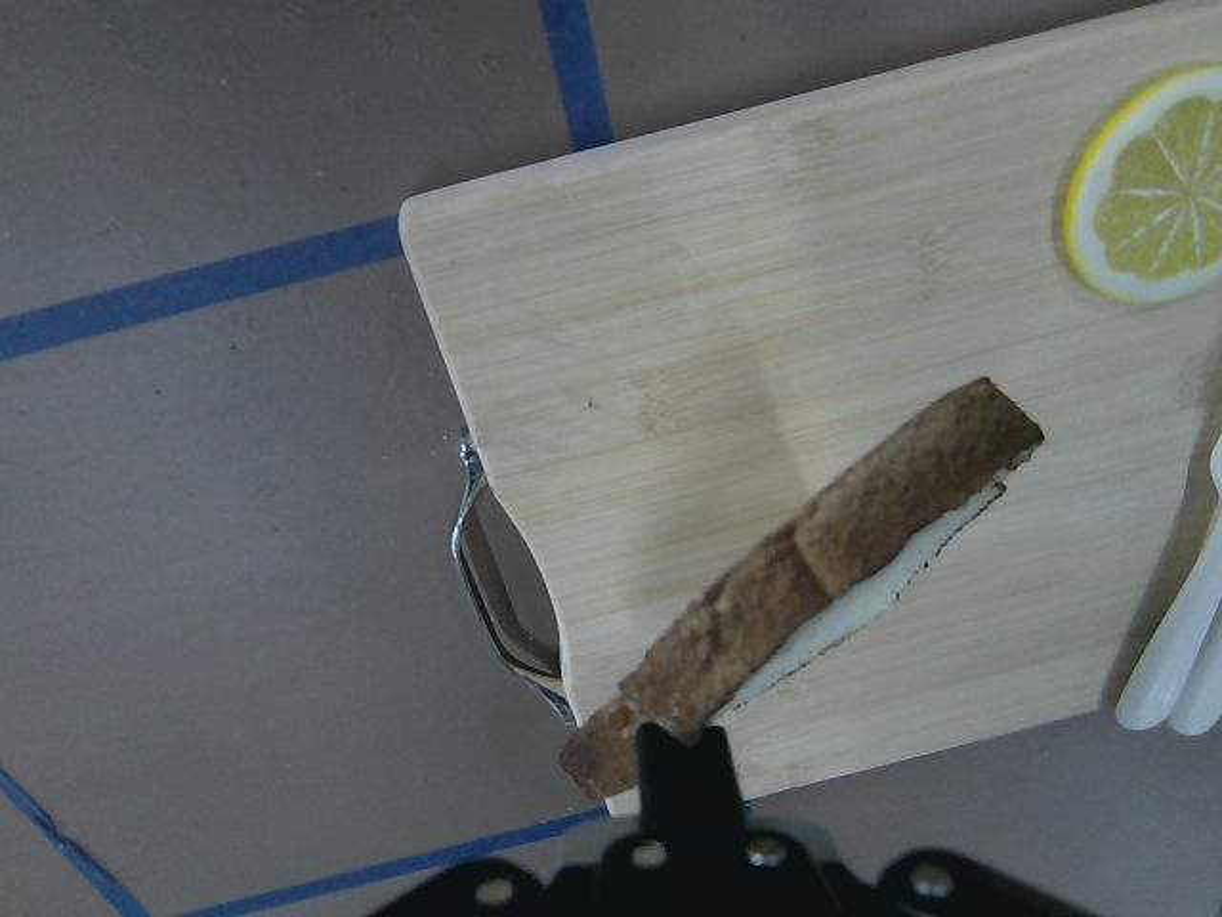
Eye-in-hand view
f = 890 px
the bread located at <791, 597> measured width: 2.0 centimeters
